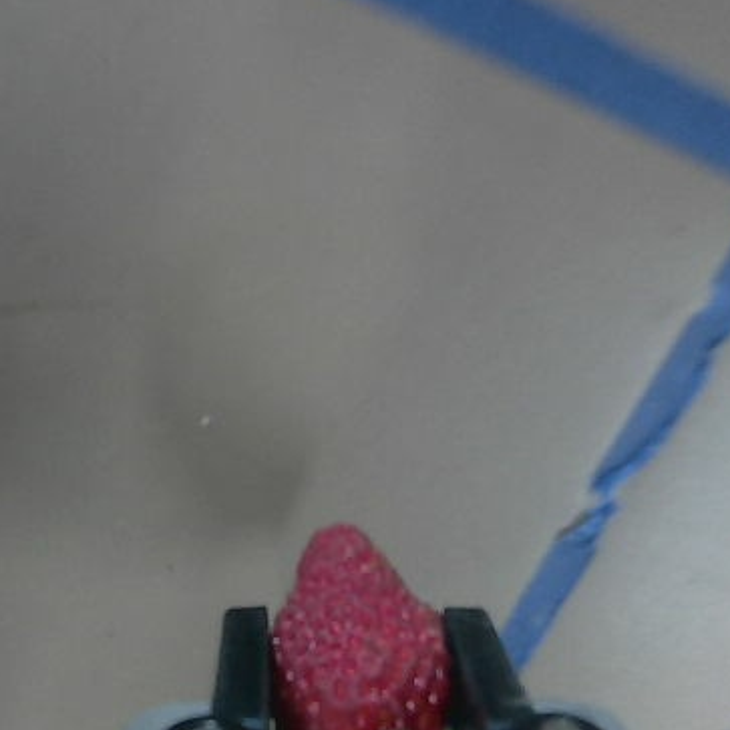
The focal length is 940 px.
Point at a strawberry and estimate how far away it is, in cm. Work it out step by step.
Location: (360, 654)
Endpoints: (274, 659), (445, 650)
Size in pixels = √((445 - 274)² + (659 - 650)²) = 171 px
Actual size ≈ 2.6 cm
Depth = focal length × actual size / size in pixels = 940 × 2.6 / 171 = 14.3 cm
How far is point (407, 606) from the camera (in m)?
0.148
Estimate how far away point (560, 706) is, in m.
0.122
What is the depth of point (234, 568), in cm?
17.1
